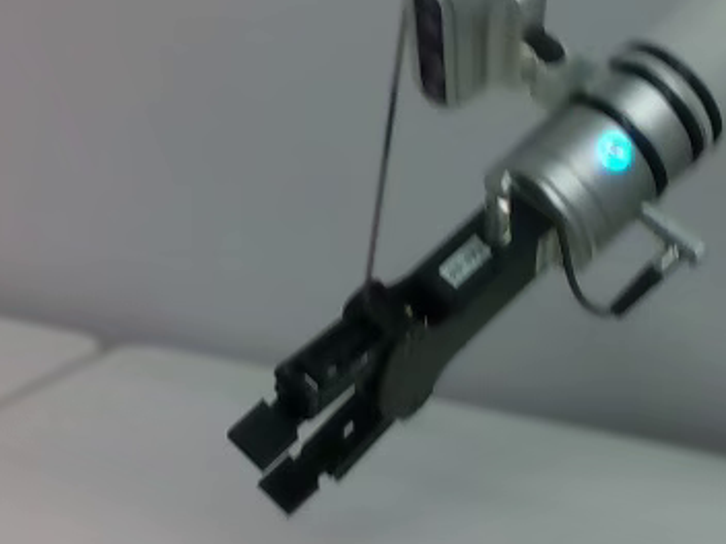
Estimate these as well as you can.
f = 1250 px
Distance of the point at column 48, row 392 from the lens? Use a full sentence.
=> The point at column 48, row 392 is at a depth of 761 mm.
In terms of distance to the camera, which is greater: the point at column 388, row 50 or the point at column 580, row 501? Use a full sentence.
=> Depth comparison of the point at column 388, row 50 and the point at column 580, row 501: the farther is the point at column 388, row 50.
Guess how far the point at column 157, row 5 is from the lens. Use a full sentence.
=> The point at column 157, row 5 sits 846 mm from the camera.
